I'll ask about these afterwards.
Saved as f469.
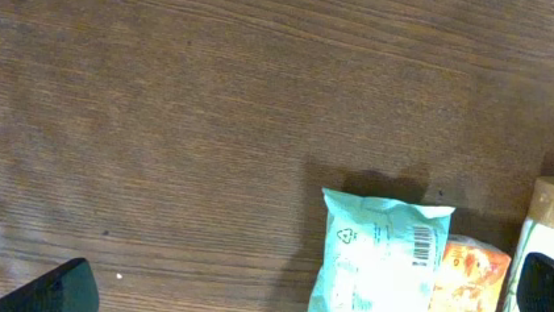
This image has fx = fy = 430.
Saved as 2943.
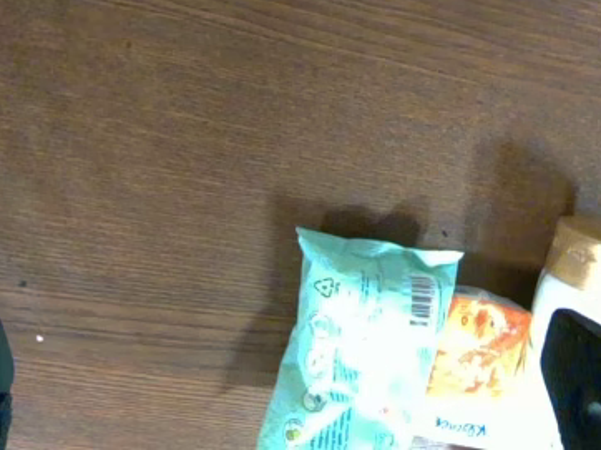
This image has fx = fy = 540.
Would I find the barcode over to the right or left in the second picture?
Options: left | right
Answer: right
